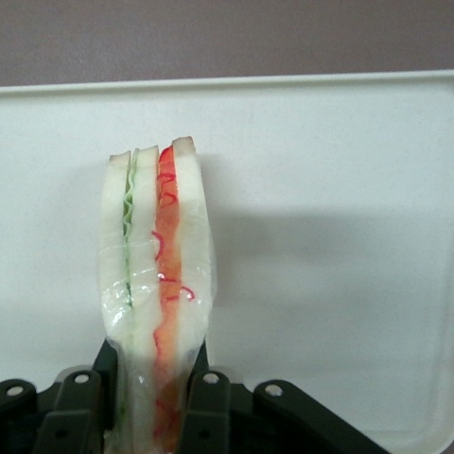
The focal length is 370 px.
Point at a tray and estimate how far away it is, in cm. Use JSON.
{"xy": [334, 237], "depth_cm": 24.1}
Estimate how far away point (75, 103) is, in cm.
23.1
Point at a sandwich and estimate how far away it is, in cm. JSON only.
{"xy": [154, 284], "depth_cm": 15.0}
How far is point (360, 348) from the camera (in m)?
0.258
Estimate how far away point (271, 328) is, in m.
0.257
